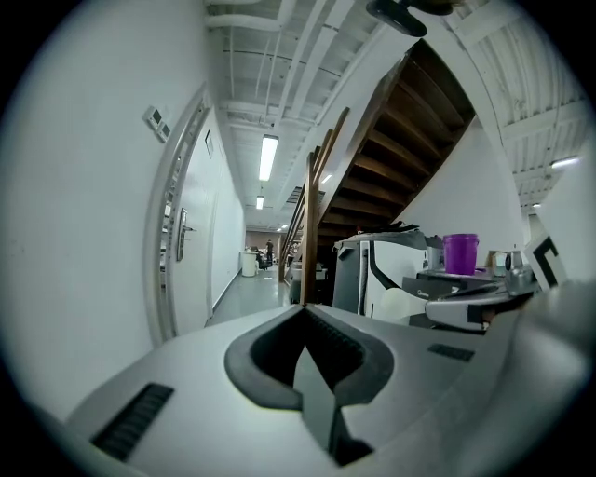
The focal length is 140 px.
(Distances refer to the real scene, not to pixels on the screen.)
Work out how far point (244,300) is from point (377,130).
Answer: 9.7 ft.
Give me the range from the camera to point (263,188).
Answer: 11.9 ft.
I want the one farther from the camera, point (264,300) or point (186,246).
Answer: Point (264,300).
